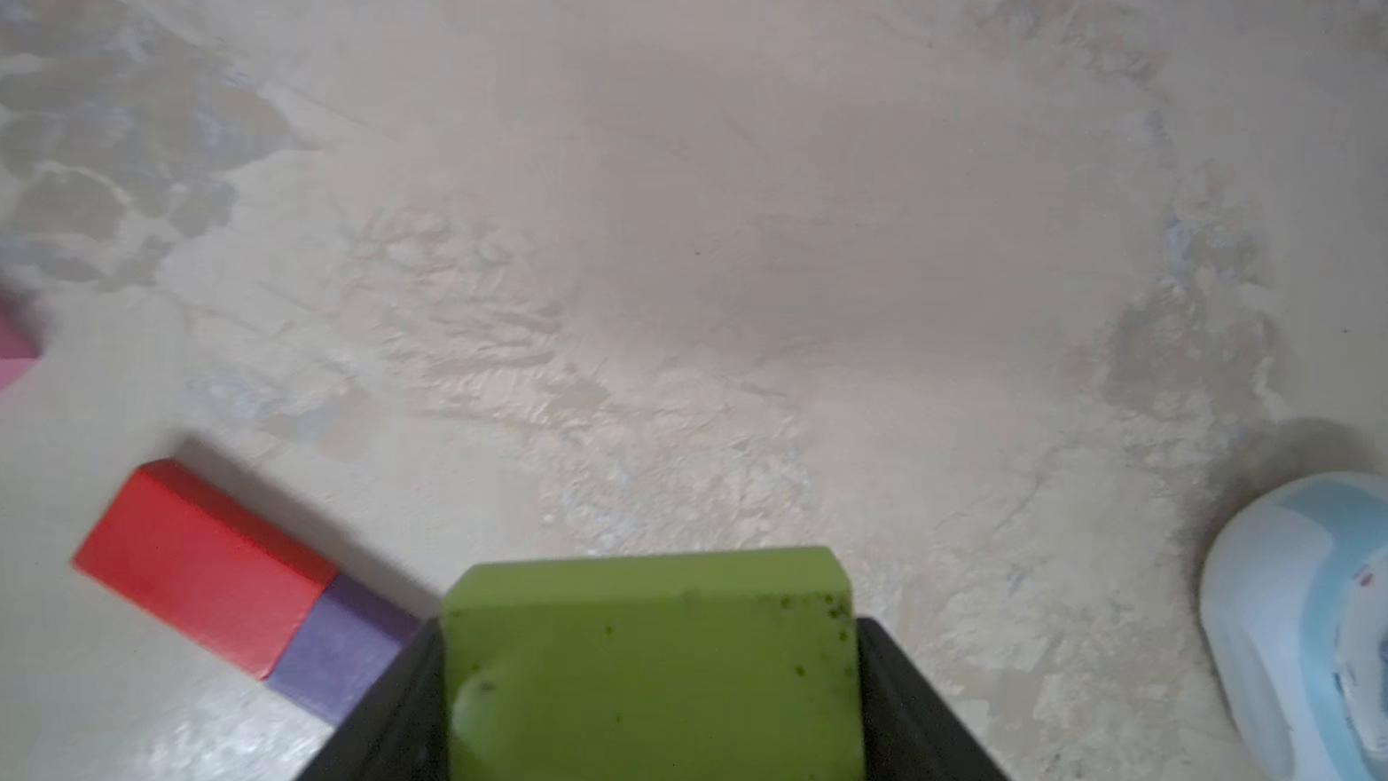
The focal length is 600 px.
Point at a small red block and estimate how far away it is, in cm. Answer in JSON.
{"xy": [178, 546], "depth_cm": 17.0}
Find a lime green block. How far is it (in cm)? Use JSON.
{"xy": [645, 679], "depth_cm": 8.3}
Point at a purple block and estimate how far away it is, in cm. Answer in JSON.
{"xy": [349, 639], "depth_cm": 17.6}
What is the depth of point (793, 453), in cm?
21.5
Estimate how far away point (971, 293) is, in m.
0.229
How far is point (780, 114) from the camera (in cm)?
22.1
